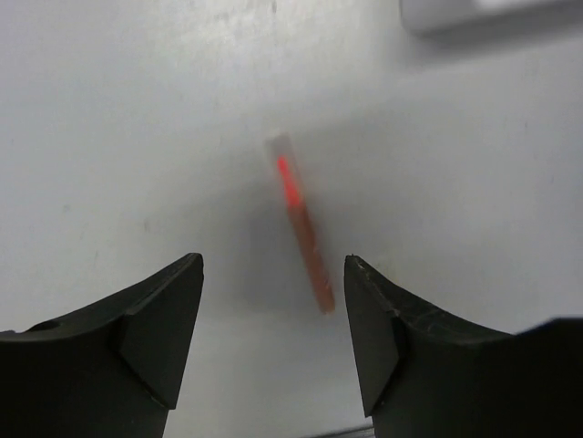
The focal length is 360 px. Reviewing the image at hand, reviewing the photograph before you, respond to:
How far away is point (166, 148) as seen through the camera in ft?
0.653

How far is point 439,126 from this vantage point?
195mm

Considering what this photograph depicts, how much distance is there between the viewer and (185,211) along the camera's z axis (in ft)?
0.697

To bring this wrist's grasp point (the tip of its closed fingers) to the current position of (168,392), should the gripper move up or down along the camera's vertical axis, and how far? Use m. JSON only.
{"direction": "down", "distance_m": 0.036}

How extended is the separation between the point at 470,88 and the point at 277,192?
0.117 m

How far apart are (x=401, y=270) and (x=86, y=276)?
0.662 ft

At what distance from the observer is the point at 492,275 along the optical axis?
229 mm

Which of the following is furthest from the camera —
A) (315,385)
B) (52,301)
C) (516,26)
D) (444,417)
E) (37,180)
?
(315,385)

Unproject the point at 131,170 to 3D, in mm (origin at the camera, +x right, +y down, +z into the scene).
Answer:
(-87, -30, 204)

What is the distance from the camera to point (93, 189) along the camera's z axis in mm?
208

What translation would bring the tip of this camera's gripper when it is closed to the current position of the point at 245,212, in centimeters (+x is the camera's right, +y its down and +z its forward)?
(-1.8, -2.3, 6.3)

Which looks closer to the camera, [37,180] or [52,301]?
[37,180]

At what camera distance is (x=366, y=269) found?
0.124 meters

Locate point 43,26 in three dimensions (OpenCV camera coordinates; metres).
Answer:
(-0.121, -0.098, 0.177)

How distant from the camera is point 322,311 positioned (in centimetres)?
23.8

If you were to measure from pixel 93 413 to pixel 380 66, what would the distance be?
0.186 m

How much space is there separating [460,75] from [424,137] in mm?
35

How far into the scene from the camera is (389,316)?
3.34 inches

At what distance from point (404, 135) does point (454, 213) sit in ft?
0.190

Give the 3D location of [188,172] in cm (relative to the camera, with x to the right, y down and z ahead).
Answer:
(-5.5, -2.9, 20.4)

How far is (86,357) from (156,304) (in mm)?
34

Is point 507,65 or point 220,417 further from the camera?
point 220,417

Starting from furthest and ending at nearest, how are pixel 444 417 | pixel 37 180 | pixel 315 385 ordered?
pixel 315 385, pixel 37 180, pixel 444 417

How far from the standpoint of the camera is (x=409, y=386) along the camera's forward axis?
0.072 meters

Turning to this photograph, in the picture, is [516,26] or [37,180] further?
[37,180]

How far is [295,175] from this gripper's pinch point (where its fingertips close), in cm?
7.1

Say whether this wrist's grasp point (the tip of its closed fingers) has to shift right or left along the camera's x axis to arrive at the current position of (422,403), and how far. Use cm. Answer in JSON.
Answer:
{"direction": "right", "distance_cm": 3.1}
